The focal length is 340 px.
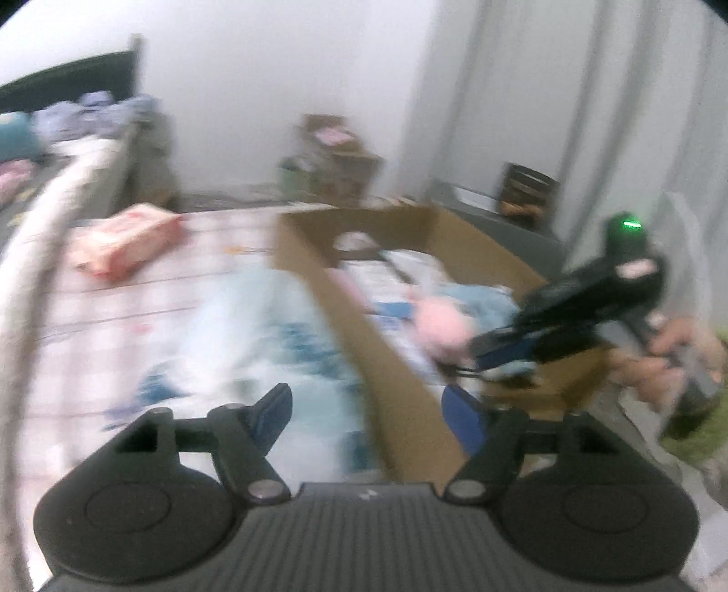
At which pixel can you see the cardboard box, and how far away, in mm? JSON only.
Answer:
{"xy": [410, 374], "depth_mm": 234}

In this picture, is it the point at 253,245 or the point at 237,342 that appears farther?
the point at 253,245

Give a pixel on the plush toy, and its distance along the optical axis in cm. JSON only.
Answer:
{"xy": [437, 324], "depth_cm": 36.1}

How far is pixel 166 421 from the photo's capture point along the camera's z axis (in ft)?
0.262

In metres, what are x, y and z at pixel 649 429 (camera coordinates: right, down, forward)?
(1.075, 0.468, 0.913)

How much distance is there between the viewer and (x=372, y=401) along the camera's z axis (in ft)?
0.913

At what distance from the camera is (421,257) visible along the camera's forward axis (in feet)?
1.627

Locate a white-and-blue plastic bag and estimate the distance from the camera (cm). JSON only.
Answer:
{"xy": [273, 337], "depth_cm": 24.6}

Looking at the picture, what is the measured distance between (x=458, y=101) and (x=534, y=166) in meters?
0.570

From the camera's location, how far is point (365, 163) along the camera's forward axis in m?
1.678

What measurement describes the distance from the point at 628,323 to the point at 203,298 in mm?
475

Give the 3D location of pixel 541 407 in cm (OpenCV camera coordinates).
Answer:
(20.4, 11.9, 35.7)

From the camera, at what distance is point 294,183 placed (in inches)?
66.75

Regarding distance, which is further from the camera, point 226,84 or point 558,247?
point 226,84

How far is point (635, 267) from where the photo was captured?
0.677 ft

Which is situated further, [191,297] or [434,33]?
[434,33]

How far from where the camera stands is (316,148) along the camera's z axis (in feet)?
5.499

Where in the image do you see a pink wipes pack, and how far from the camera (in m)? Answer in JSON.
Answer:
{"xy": [123, 242], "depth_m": 0.382}

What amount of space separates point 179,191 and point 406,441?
195.4cm

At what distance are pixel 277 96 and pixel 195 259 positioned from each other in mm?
1587

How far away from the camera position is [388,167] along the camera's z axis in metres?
1.656
